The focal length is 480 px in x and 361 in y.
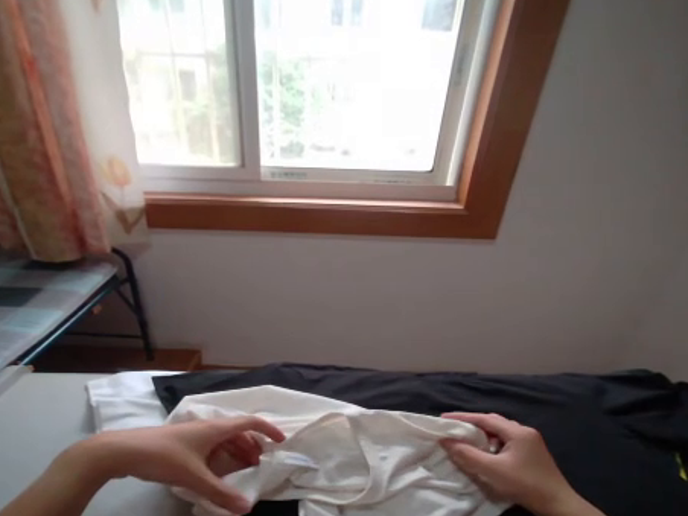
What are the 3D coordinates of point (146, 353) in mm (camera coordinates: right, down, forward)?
(-567, 357, 1311)

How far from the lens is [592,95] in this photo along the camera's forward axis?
1177 mm

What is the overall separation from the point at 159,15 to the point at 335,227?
22.764 ft

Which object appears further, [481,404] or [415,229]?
[415,229]

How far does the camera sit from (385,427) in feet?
1.30

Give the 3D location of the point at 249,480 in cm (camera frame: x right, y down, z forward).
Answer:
(-8.0, 24.8, 36.1)

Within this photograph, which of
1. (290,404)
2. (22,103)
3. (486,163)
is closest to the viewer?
(290,404)

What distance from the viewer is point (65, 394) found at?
511mm

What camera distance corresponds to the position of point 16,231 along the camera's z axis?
3.577 feet

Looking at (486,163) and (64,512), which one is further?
(486,163)

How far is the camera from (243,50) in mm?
1182

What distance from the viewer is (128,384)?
0.53 metres

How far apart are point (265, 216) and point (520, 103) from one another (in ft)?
2.15

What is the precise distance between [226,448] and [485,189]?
3.443 ft

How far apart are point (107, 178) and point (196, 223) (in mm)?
233

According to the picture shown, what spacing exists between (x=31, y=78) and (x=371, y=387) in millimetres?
1010

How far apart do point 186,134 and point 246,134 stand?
274.23 inches

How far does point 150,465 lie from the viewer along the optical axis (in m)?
0.29

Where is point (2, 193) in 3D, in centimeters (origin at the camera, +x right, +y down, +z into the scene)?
(-71.1, -16.9, 104.2)

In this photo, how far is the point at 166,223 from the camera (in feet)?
4.14

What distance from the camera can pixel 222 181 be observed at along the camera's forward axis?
125.2 centimetres

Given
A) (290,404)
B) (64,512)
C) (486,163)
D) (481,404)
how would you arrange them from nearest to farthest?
1. (64,512)
2. (290,404)
3. (481,404)
4. (486,163)
